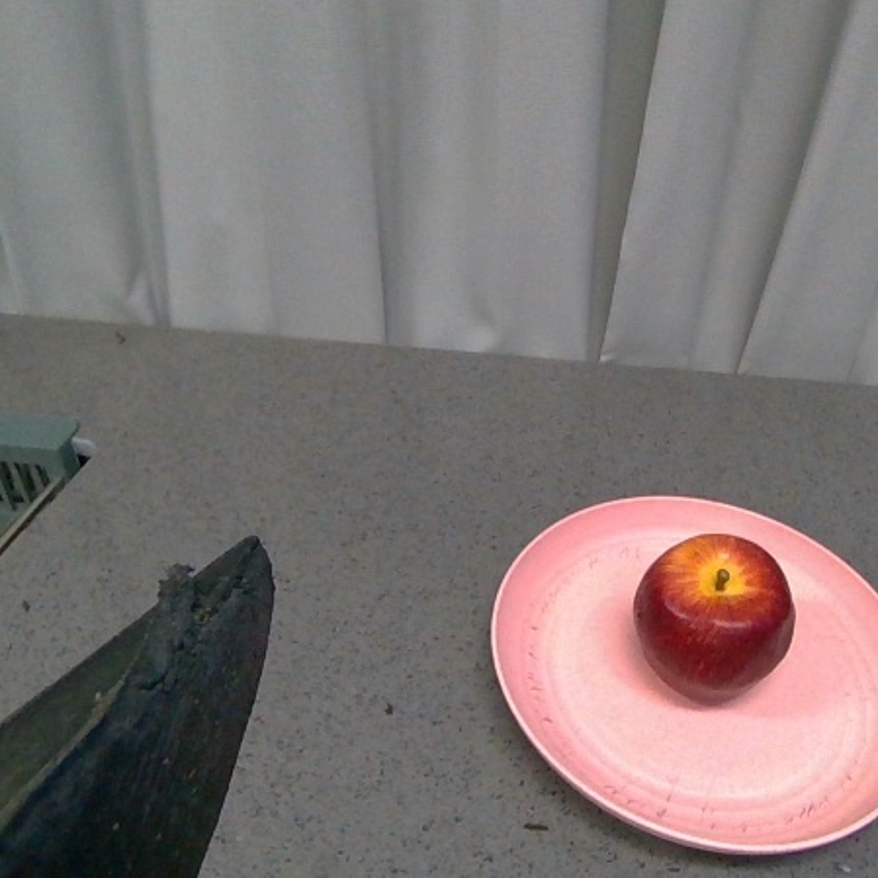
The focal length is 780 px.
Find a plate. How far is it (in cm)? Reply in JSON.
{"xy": [785, 769], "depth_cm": 38.2}
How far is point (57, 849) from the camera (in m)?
0.061
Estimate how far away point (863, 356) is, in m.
0.707
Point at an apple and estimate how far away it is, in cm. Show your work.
Position in the image: (716, 613)
Edges: (648, 659), (782, 570)
Span in pixels = √((782 - 648)² + (659 - 570)²) = 161 px
Real span ≈ 8.0 cm
Distance = focal length · real span / span in pixels = 780 · 8.0 / 161 = 38.8 cm
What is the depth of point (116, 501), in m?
0.533
